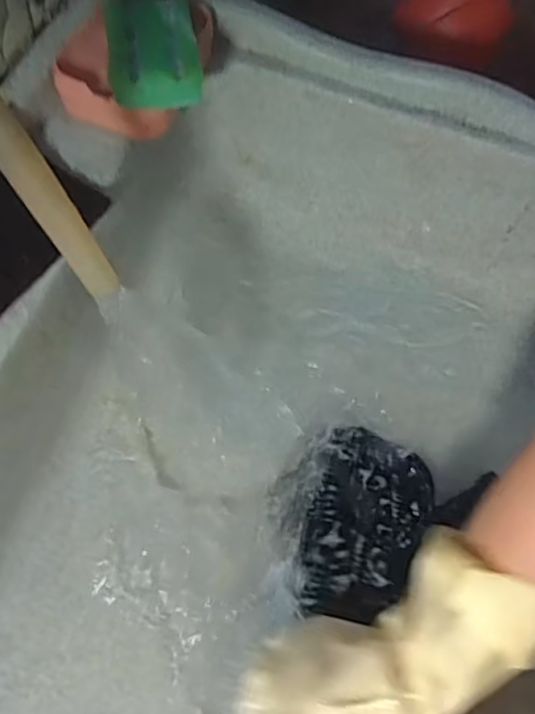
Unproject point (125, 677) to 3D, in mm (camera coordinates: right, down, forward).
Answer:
(-105, 236, 453)

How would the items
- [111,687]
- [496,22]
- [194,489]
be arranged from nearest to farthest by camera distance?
[111,687]
[194,489]
[496,22]

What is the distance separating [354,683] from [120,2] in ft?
1.601

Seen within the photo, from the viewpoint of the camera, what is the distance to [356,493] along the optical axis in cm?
51.3

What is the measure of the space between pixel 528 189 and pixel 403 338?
0.179 m

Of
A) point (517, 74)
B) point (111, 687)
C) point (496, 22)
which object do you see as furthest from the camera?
point (517, 74)

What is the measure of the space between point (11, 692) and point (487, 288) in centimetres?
52.3

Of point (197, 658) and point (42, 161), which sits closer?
point (42, 161)

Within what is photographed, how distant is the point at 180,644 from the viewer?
0.466 metres

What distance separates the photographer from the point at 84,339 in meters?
0.447

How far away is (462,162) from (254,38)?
0.201m

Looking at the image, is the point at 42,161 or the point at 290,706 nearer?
the point at 42,161

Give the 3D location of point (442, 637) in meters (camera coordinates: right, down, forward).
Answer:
(0.109, 0.174, 0.380)

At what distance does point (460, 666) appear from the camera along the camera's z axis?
38.4 centimetres

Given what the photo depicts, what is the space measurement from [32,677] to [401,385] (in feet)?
1.253

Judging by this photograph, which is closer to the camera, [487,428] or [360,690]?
[360,690]

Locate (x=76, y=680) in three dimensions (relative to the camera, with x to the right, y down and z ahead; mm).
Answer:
(-138, 232, 441)

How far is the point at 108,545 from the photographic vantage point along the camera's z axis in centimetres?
48.8

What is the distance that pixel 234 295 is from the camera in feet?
1.889

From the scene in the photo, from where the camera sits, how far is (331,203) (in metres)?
0.569

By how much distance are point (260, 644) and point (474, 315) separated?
0.362 meters

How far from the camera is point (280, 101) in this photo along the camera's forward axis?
0.486 m

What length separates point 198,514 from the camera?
0.512m
